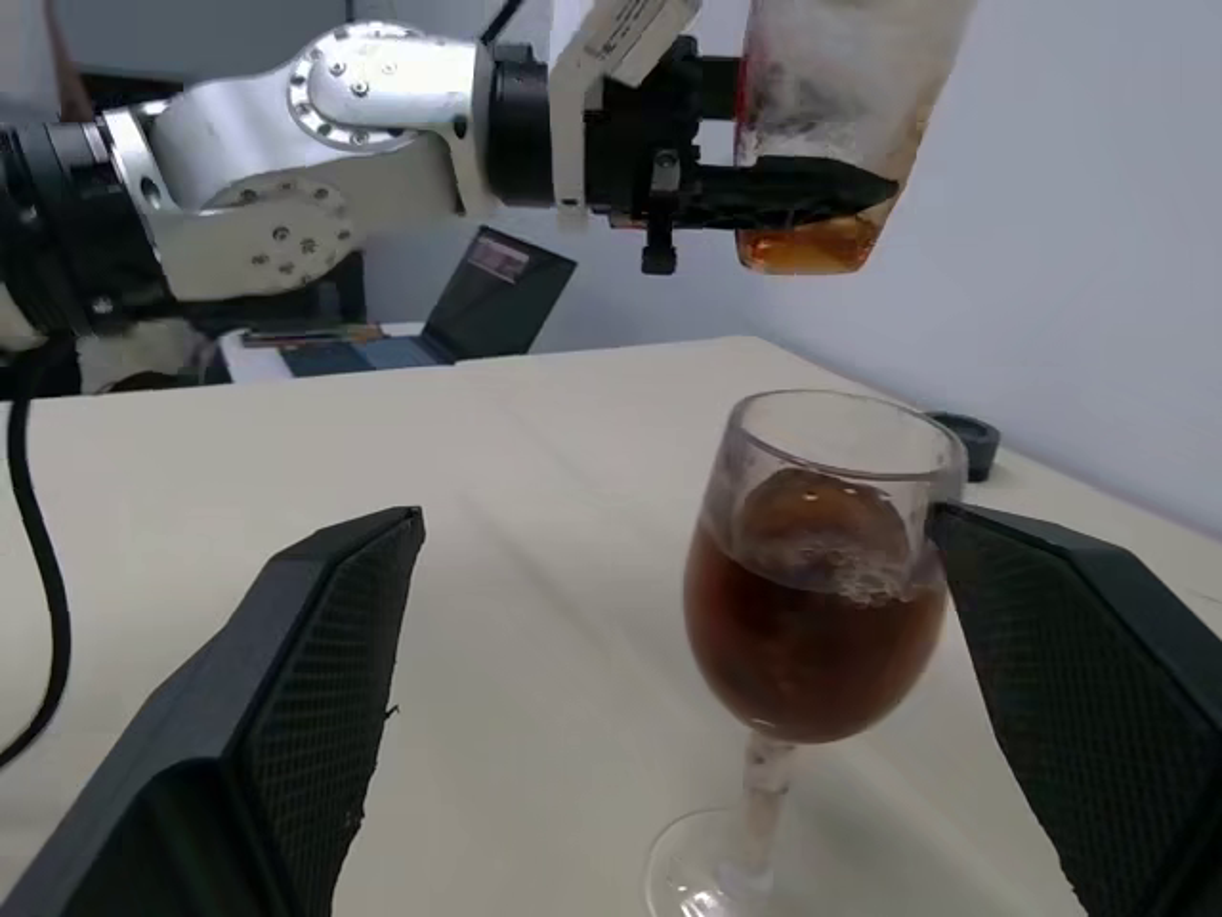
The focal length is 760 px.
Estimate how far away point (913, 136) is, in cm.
24.8
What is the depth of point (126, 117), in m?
0.237
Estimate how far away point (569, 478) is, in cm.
53.9
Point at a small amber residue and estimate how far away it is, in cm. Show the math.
Pixel: (812, 243)
Edges: (740, 259), (874, 241)
Size in pixels = √((874 − 740)² + (259 − 241)²) = 135 px
Physical size ≈ 4.8 cm
Distance = focal length × physical size ÷ size in pixels = 760 × 4.8 ÷ 135 = 27.0 cm
